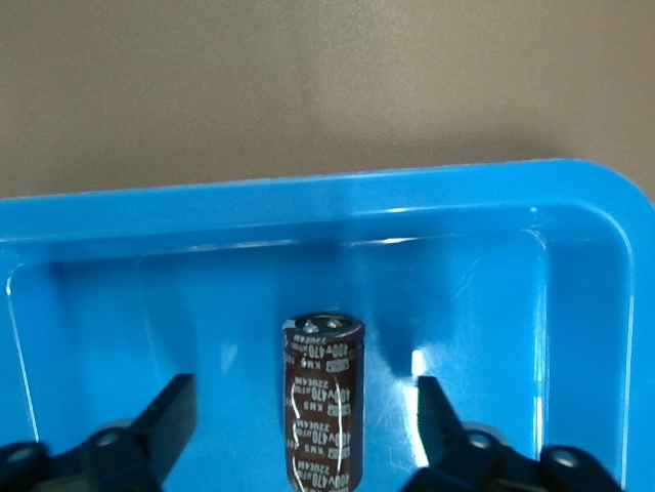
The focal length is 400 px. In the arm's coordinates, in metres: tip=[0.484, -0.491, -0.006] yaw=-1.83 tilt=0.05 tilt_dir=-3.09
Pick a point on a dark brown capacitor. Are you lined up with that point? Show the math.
Dark brown capacitor: at (322, 400)
Going straight down, the gripper lands at: (305, 400)
Error right in the image ≈ 0.007 m
Error up in the image ≈ 0.016 m
Image right, in the arm's axes = (cos(yaw), sin(yaw)) = (cos(-1.83), sin(-1.83)) = (-0.256, -0.967)
Image up, in the arm's axes = (-sin(yaw), cos(yaw)) = (0.967, -0.256)
Move = error right * image right + error up * image up = 0.007 * (-0.256, -0.967) + 0.016 * (0.967, -0.256) = (0.014, -0.011) m
New position = tip + move = (0.484, -0.491) + (0.014, -0.011) = (0.498, -0.502) m
Length of the move = sqrt(0.014^2 + (-0.011)^2) = 0.018 m
Lined up (within 0.02 m)? 0.018 < 0.02, so yes
